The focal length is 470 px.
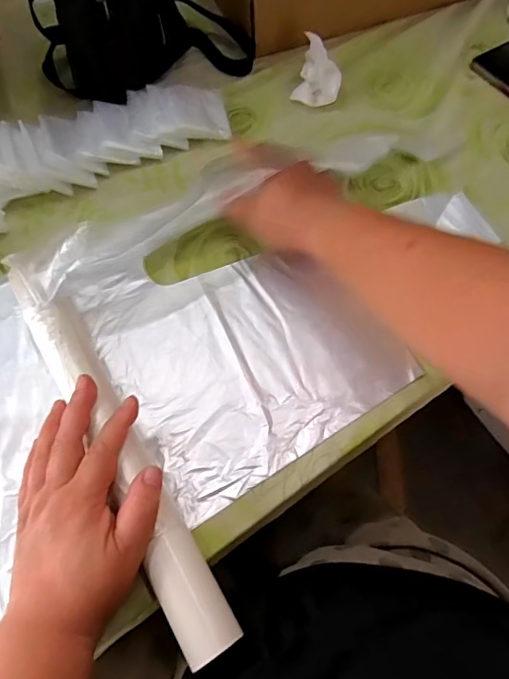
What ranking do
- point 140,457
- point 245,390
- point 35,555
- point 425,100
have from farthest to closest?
point 425,100 > point 245,390 > point 140,457 > point 35,555

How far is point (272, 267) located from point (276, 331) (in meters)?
0.07

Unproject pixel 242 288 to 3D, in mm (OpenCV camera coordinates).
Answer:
(-12, -50, 461)

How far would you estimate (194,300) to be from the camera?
18.00 inches

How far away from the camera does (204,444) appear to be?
0.40 m

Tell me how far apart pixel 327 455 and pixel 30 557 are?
23.0cm

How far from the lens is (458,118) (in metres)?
0.55

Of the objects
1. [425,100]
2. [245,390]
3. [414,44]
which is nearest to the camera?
[245,390]

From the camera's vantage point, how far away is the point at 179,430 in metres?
0.41

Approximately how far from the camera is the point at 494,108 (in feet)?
1.82

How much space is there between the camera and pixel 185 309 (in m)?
0.46

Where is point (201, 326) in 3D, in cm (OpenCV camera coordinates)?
(-5.0, -1.2, 44.7)

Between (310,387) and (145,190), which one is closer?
(310,387)

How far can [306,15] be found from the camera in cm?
58.2

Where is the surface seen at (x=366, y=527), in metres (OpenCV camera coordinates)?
(0.112, 0.187, 0.466)

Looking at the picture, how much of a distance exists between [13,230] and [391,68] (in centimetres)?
49.8

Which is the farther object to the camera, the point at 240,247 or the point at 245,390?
the point at 240,247

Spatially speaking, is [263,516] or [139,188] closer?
[263,516]

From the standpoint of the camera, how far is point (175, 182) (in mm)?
527

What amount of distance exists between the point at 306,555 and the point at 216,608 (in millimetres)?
136

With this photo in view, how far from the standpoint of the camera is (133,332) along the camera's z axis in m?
0.45

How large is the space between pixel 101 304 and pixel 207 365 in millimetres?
126

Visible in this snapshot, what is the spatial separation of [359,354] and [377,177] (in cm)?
21.8
